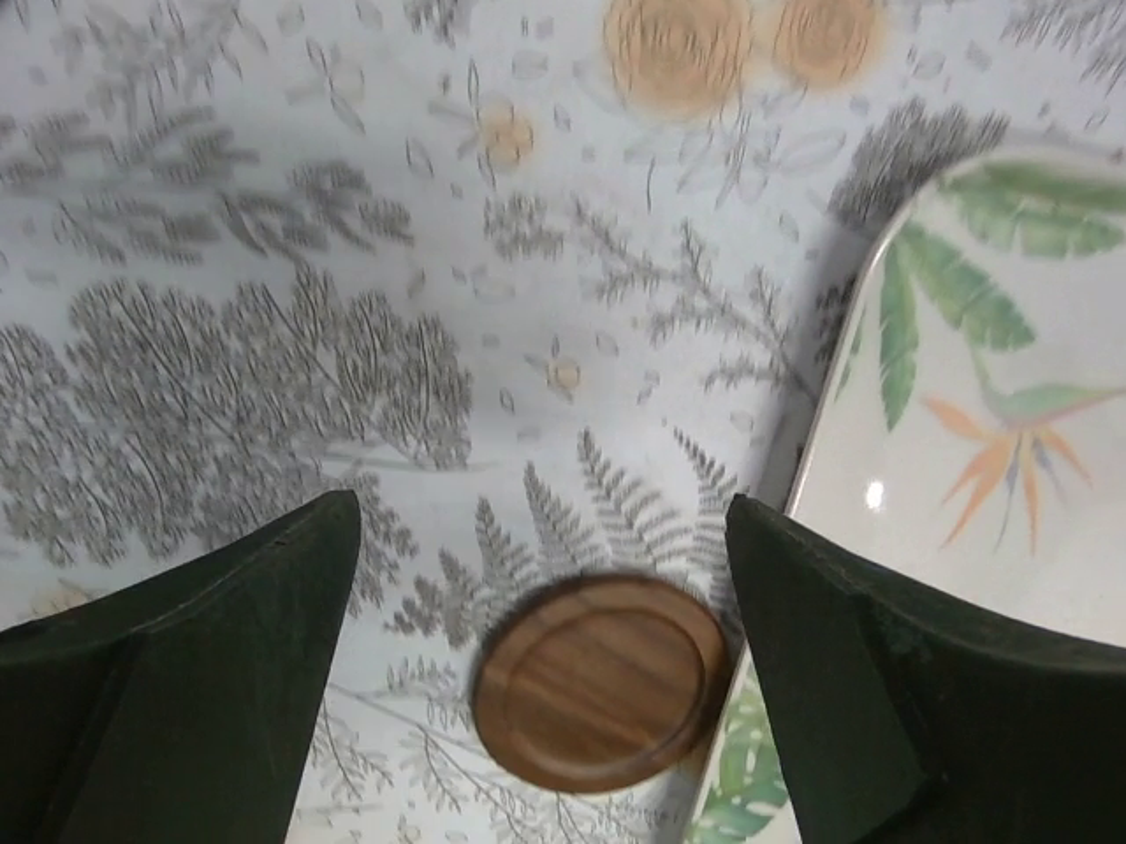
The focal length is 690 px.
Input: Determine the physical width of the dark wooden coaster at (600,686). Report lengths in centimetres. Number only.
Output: 8.9
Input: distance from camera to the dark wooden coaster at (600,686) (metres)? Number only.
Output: 0.234
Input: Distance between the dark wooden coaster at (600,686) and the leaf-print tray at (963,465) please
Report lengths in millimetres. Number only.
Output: 144
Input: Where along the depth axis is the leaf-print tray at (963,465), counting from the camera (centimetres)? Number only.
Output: 23.1
